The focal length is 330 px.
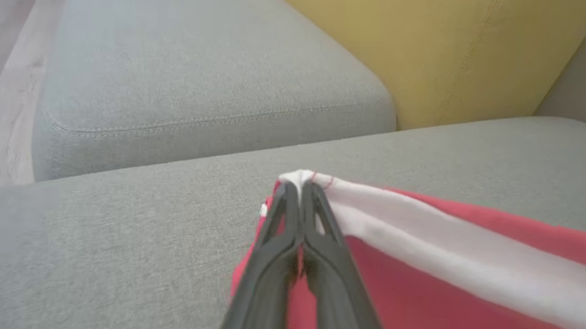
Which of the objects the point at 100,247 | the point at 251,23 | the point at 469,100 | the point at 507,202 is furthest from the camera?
the point at 251,23

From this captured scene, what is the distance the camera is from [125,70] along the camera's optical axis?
46.3 centimetres

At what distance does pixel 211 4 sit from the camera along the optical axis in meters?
0.711

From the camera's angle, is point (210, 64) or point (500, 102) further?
point (500, 102)

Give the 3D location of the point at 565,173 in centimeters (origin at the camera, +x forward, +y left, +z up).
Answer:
(37.3, -31.9, -1.1)

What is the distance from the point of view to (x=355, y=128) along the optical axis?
21.33 inches

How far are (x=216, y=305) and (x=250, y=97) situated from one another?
330 mm

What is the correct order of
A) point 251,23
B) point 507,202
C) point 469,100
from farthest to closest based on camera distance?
point 251,23 > point 469,100 > point 507,202

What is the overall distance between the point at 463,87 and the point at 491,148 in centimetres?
18.3

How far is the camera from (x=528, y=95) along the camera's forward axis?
61.0 centimetres

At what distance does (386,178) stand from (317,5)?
0.670m

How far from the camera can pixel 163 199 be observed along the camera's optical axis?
0.274 meters

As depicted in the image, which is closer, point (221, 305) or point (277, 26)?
point (221, 305)

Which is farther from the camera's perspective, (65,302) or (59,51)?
(59,51)

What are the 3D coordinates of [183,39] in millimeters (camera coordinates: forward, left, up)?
(548, 182, 208)

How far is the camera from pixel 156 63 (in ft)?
1.588

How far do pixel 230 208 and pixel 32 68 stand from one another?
125.3 centimetres

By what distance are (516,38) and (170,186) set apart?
541 mm

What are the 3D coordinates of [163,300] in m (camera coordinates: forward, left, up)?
(0.202, 0.079, -0.084)

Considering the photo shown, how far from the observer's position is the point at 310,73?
1.773 ft

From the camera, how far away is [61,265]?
214 millimetres

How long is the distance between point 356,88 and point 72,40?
476mm

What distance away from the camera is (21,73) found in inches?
42.64
